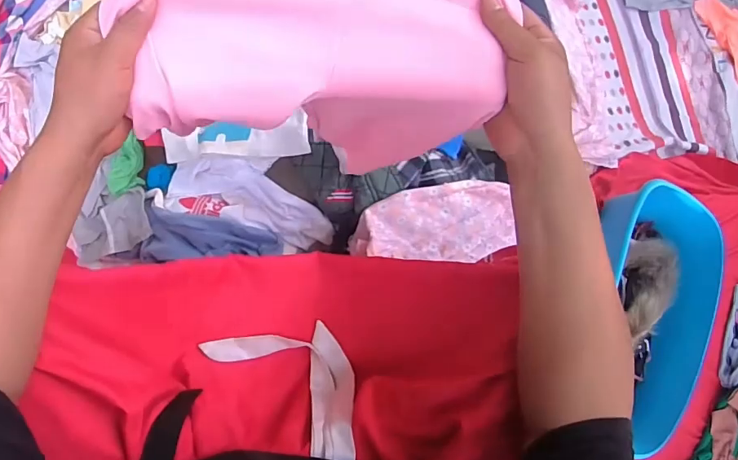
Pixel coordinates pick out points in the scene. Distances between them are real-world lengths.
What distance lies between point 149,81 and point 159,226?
47.4 cm

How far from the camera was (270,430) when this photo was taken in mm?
497

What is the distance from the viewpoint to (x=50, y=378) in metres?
0.36

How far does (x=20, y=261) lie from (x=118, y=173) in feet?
1.83

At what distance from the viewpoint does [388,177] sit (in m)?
0.73

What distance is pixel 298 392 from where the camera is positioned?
55.3 cm

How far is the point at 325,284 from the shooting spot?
586 millimetres

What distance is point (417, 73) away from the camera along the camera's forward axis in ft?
1.17

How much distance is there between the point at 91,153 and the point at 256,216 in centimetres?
45.8

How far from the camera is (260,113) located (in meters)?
0.35

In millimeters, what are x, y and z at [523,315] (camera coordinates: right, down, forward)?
(131, 67, 399)

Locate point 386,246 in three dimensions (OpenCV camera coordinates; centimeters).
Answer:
(2.4, 2.2, 68.0)

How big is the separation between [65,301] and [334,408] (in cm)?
30.5

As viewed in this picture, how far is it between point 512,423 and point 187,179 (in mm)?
610

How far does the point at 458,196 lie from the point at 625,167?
45.7cm

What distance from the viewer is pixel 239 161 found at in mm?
749

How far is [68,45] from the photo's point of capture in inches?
12.00

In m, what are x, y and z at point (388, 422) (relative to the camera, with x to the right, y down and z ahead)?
(0.028, 0.192, 0.485)
